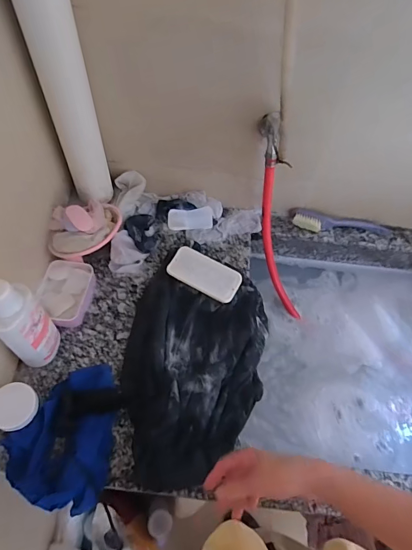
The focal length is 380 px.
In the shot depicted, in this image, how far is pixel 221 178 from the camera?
86.1 centimetres

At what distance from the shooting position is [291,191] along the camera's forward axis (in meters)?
0.864

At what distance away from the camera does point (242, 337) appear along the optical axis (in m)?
0.702

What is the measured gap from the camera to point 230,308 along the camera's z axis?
2.374 feet

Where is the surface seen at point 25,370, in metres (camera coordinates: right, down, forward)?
(-0.319, 0.169, 0.669)

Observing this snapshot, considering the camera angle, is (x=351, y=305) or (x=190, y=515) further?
(x=190, y=515)

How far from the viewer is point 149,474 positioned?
22.27 inches

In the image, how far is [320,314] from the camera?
907mm

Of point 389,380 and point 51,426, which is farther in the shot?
point 389,380

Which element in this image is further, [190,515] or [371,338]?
[190,515]

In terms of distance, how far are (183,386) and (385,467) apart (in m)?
0.446

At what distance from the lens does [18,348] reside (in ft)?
1.963

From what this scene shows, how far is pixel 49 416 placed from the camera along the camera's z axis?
0.592 metres

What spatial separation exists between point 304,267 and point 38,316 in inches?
25.65

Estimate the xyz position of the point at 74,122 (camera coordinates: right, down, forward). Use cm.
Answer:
(-22.5, -26.2, 64.9)

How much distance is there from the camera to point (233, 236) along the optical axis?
0.852 metres

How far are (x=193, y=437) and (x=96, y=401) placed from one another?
167 mm

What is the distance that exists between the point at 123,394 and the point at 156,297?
191 millimetres

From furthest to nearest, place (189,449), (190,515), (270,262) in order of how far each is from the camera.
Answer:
1. (190,515)
2. (270,262)
3. (189,449)

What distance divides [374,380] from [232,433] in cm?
39.1

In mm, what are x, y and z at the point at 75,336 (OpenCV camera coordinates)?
(-244, 115, 710)

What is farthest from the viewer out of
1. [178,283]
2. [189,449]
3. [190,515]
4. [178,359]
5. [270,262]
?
[190,515]

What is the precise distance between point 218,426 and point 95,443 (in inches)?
7.64
